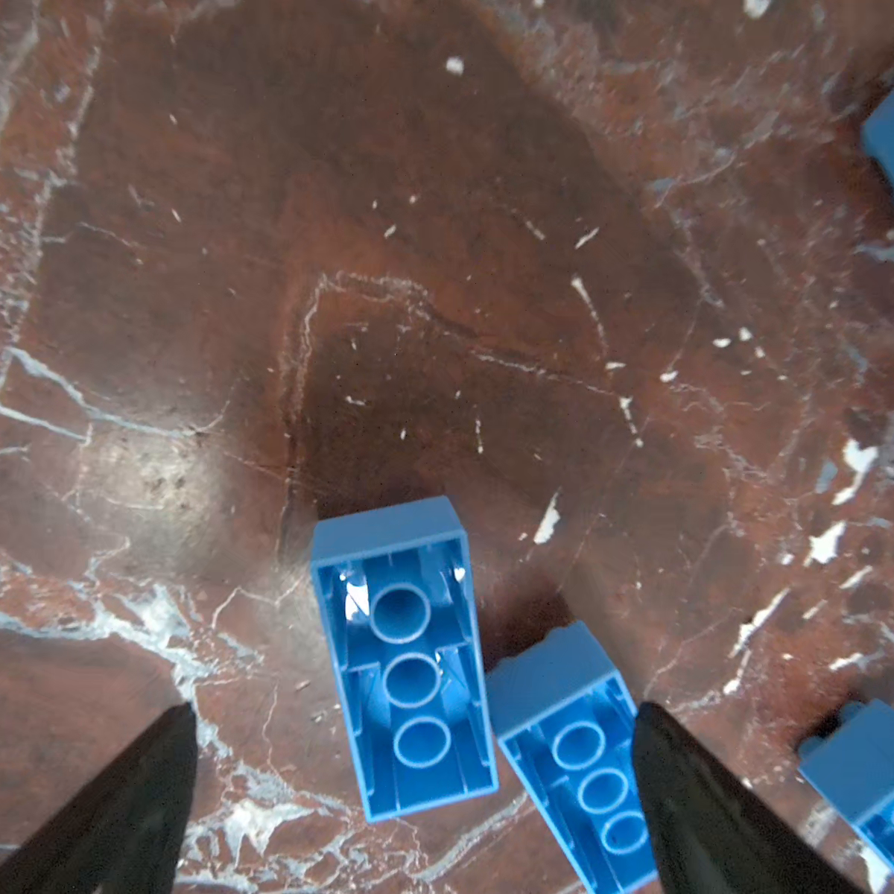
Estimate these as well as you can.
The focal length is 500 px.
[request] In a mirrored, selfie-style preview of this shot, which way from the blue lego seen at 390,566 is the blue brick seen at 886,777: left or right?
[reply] left
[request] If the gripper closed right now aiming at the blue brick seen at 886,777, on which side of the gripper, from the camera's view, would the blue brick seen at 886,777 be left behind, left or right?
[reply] right
